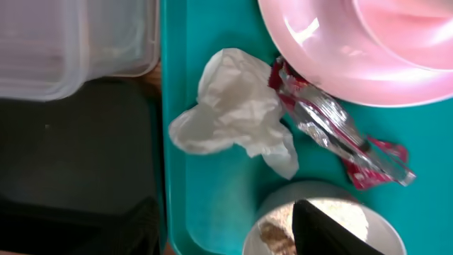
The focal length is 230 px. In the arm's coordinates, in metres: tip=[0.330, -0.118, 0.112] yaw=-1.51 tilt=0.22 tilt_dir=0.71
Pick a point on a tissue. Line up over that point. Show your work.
Tissue: at (233, 116)
Where the gripper would land: (239, 149)
Gap right in the picture ≈ -0.004 m
Gap up in the picture ≈ 0.024 m
Picture right, in the arm's axes = (cos(yaw), sin(yaw)) = (cos(-1.51), sin(-1.51)) = (0.061, -0.998)
Picture up, in the arm's axes = (-sin(yaw), cos(yaw)) = (0.998, 0.061)
Move = gap right * picture right + gap up * picture up = -0.004 * (0.061, -0.998) + 0.024 * (0.998, 0.061) = (0.024, 0.005) m
New position = tip + move = (0.330, -0.118) + (0.024, 0.005) = (0.354, -0.113) m
Distance to move = sqrt(0.024^2 + 0.005^2) = 0.025 m
Lined up before moving (within 0.02 m)? 0.025 >= 0.02, so no
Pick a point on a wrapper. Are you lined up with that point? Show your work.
Wrapper: at (340, 138)
Where the gripper would land: (239, 149)
Gap right in the picture ≈ 0.062 m
Gap up in the picture ≈ 0.015 m
Picture right, in the arm's axes = (cos(yaw), sin(yaw)) = (cos(-1.51), sin(-1.51)) = (0.061, -0.998)
Picture up, in the arm's axes = (-sin(yaw), cos(yaw)) = (0.998, 0.061)
Move = gap right * picture right + gap up * picture up = 0.062 * (0.061, -0.998) + 0.015 * (0.998, 0.061) = (0.019, -0.061) m
New position = tip + move = (0.330, -0.118) + (0.019, -0.061) = (0.349, -0.179) m
Distance to move = sqrt(0.019^2 + (-0.061)^2) = 0.064 m
Lined up (within 0.02 m)? 0.064 >= 0.02, so no
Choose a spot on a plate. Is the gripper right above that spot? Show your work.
Plate: at (311, 60)
Where the gripper would land: (239, 149)
Gap right in the picture ≈ 0.048 m
Gap up in the picture ≈ 0.060 m
Picture right, in the arm's axes = (cos(yaw), sin(yaw)) = (cos(-1.51), sin(-1.51)) = (0.061, -0.998)
Picture up, in the arm's axes = (-sin(yaw), cos(yaw)) = (0.998, 0.061)
Move = gap right * picture right + gap up * picture up = 0.048 * (0.061, -0.998) + 0.060 * (0.998, 0.061) = (0.063, -0.044) m
New position = tip + move = (0.330, -0.118) + (0.063, -0.044) = (0.393, -0.162) m
Distance to move = sqrt(0.063^2 + (-0.044)^2) = 0.077 m
Lined up (within 0.02 m)? 0.077 >= 0.02, so no
